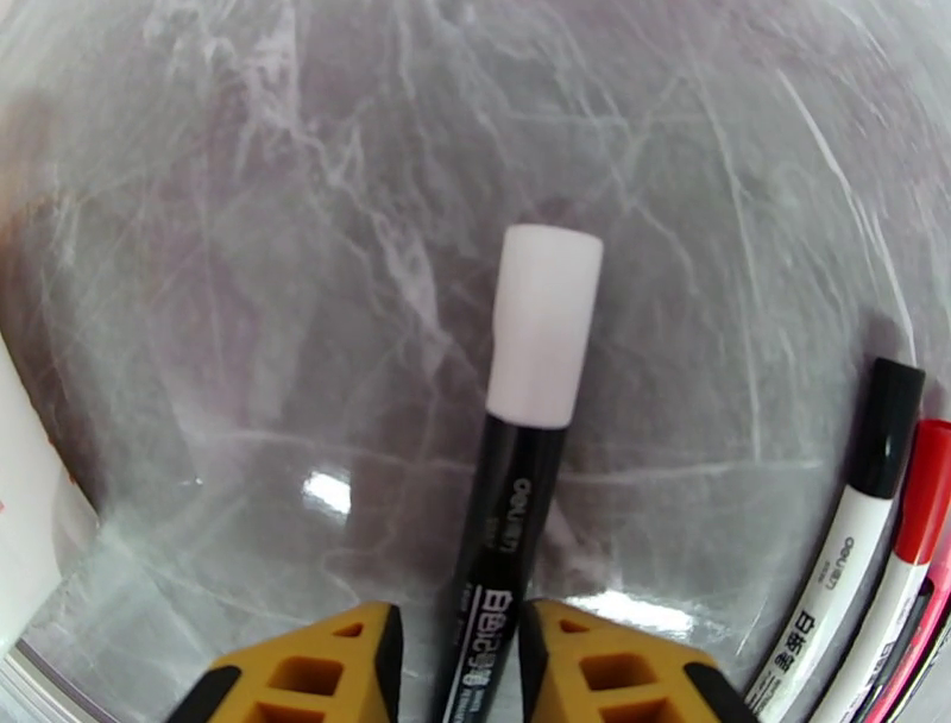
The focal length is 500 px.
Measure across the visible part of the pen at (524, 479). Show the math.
True size ≈ 1.4 cm
Edge pixels: (476, 472), (554, 484)
Size in the image = √((554 − 476)² + (484 − 472)²) = 79 px
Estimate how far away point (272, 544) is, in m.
0.103
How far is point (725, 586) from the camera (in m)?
0.100
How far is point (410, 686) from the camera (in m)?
0.110
